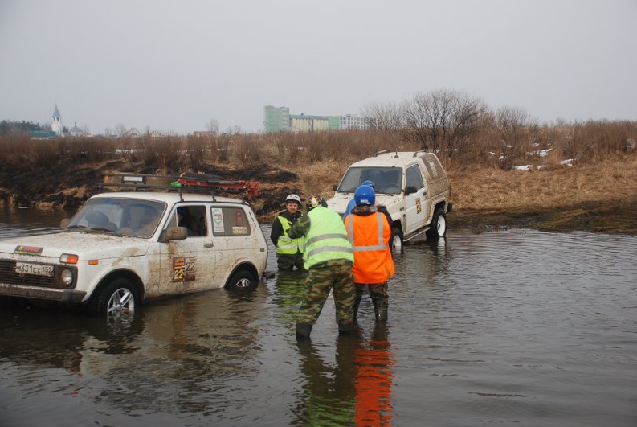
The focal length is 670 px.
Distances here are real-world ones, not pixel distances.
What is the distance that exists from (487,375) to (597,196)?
1904cm

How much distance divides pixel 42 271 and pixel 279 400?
3658 mm

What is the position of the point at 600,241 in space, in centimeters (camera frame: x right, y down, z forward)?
(679, 68, 1606)

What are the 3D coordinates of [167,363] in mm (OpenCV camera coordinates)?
(-1533, 1525, 6770)

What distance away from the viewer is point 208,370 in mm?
6610

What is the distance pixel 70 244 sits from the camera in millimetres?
8098

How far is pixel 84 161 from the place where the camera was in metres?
35.2

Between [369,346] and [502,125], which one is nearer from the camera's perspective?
[369,346]

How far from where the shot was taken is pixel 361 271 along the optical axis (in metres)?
8.07

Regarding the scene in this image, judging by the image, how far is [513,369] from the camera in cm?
675

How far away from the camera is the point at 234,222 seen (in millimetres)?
10350

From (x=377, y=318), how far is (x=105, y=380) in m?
3.62

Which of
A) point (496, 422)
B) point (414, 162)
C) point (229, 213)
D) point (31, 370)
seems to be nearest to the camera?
point (496, 422)

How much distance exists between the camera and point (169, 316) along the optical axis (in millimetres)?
8773

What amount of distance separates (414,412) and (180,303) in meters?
4.75

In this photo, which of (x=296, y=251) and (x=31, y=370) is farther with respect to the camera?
(x=296, y=251)

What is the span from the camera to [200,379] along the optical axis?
6297 millimetres

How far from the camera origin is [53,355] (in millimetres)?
6983

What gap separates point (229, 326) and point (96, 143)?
98.0 ft

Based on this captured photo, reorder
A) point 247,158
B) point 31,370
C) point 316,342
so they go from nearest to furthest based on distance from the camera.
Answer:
point 31,370 < point 316,342 < point 247,158

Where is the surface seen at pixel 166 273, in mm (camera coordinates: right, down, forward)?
(-2038, 809, 8952)

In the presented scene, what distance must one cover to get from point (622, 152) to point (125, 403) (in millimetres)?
28769

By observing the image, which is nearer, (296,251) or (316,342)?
(316,342)
